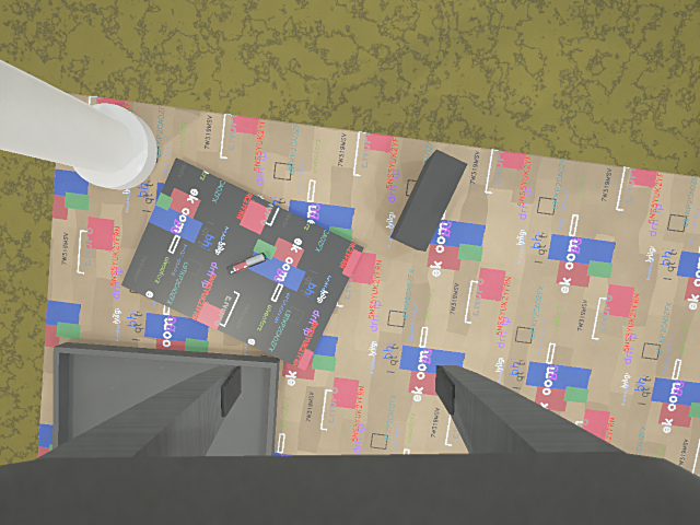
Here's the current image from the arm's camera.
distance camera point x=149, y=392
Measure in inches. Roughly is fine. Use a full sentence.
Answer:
Along the camera's viewing axis, point x=149, y=392 is 15 in out.
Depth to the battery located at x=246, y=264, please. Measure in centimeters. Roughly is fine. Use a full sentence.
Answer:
The camera sees the battery located at x=246, y=264 at a depth of 36 cm.
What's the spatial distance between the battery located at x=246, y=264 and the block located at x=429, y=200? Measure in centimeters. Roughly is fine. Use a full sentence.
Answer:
The distance of the battery located at x=246, y=264 from the block located at x=429, y=200 is about 21 cm.
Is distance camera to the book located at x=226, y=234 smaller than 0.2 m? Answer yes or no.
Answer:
No.
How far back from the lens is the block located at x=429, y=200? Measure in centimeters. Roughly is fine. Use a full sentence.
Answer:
From the viewpoint of this photo, the block located at x=429, y=200 is 33 cm away.
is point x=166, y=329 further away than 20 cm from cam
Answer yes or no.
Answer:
Yes.
